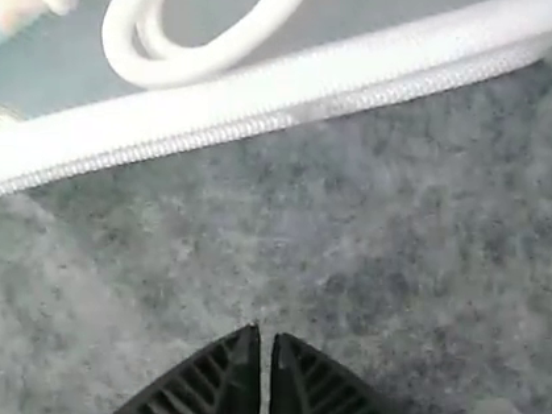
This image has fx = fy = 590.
Question: Can you estimate how far point (378, 311) is from point (88, 367), in cm?
Answer: 8.2 centimeters.

Question: Can you estimate how far point (301, 344) is from point (37, 91), in cm?
Answer: 11.3 centimeters.

Question: Can you estimate how far point (144, 34) is from point (385, 268), in cm?
Answer: 9.3 centimeters.

Question: From this vantage point, how far off is point (385, 268), in cm?
Answer: 15.7 centimeters.

Question: Of point (37, 91) and point (301, 344), which has the smaller depth?
Answer: Point (301, 344).

Question: Estimate the camera's range to point (88, 367). (in cm)
Answer: 16.6 centimeters.

Question: How far is point (378, 311) from where the picture was taken, in cm?
Answer: 15.5 centimeters.

Question: Is point (187, 264) less than 8 centimeters out from the lens?
Answer: No.

